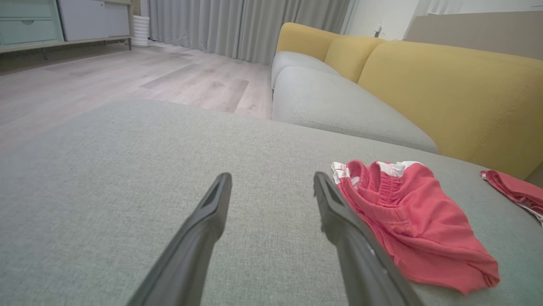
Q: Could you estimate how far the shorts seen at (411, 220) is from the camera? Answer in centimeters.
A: 22cm
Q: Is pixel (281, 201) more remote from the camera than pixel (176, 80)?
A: no
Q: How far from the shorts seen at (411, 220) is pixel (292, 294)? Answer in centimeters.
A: 15cm
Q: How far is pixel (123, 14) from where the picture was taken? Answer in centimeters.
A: 210cm
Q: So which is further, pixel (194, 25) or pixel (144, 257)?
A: pixel (194, 25)
